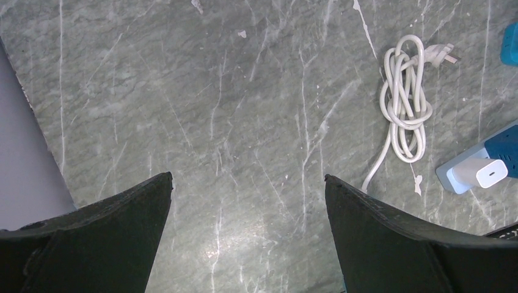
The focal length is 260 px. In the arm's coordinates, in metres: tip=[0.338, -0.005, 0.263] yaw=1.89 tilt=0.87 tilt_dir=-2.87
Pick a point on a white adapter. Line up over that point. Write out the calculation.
White adapter: at (479, 172)
Spot straight below the gripper: (245, 157)
Error right in the image ≈ 0.316 m
Error up in the image ≈ -0.014 m
Image right, in the arm's axes = (cos(yaw), sin(yaw)) = (cos(1.89), sin(1.89)) = (-0.314, 0.949)
Image up, in the arm's axes = (-sin(yaw), cos(yaw)) = (-0.949, -0.314)
Move = error right × image right + error up × image up = 0.316 × (-0.314, 0.949) + (-0.014) × (-0.949, -0.314) = (-0.086, 0.304) m
Goal = tip + move = (0.338, -0.005) + (-0.086, 0.304) = (0.252, 0.299) m
Length of the move = √((-0.086)² + 0.304²) = 0.316 m
Lined up before the move (within 0.02 m)? 0.316 ≥ 0.02, so no
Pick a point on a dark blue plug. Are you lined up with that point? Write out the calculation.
Dark blue plug: at (501, 144)
Spot straight below the gripper: (245, 157)
Error right in the image ≈ 0.361 m
Error up in the image ≈ 0.024 m
Image right, in the arm's axes = (cos(yaw), sin(yaw)) = (cos(1.89), sin(1.89)) = (-0.314, 0.949)
Image up, in the arm's axes = (-sin(yaw), cos(yaw)) = (-0.949, -0.314)
Move = error right × image right + error up × image up = 0.361 × (-0.314, 0.949) + 0.024 × (-0.949, -0.314) = (-0.136, 0.335) m
Goal = tip + move = (0.338, -0.005) + (-0.136, 0.335) = (0.202, 0.330) m
Length of the move = √((-0.136)² + 0.335²) = 0.362 m
Lined up (within 0.02 m)? 0.362 ≥ 0.02, so no
